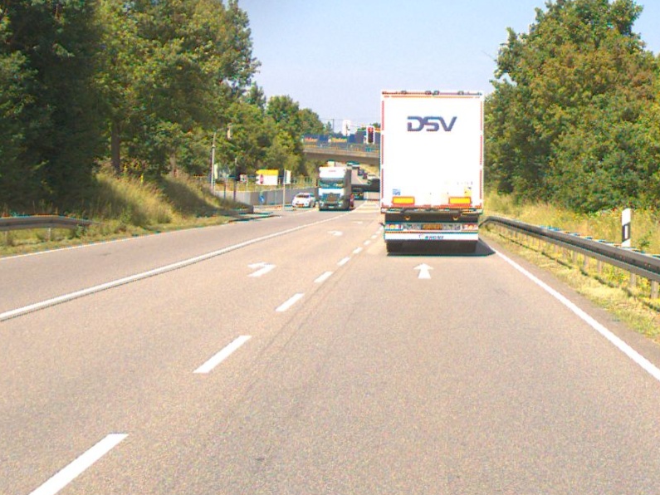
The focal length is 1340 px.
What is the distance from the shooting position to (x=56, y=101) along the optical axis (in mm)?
48600

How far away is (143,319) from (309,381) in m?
5.58

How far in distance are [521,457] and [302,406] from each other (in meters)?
2.37

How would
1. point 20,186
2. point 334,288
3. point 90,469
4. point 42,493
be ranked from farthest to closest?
point 20,186
point 334,288
point 90,469
point 42,493

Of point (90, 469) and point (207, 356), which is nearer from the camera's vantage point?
point (90, 469)

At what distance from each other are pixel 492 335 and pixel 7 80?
3201 cm

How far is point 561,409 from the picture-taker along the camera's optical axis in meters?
9.50

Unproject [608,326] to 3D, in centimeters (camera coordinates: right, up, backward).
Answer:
(320, -88, -1524)

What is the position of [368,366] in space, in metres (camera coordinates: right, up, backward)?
(0.34, -1.01, -12.04)

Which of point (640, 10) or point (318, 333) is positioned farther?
point (640, 10)

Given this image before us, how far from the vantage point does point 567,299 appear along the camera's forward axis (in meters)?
19.2

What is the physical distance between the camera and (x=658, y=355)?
12.6m

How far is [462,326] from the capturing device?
1538cm

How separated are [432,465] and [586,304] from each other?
11.4 m

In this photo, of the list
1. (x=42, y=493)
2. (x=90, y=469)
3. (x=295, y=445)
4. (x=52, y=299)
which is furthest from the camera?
(x=52, y=299)

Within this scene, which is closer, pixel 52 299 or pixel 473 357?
pixel 473 357

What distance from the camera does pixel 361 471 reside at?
7.54 metres

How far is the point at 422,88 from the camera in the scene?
32.6m

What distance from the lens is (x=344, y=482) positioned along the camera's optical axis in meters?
7.21

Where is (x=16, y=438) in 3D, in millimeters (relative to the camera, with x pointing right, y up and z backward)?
(-1905, -1108, -8476)

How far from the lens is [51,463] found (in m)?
7.79

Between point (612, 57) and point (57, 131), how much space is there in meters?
31.4

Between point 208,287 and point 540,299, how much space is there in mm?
5532
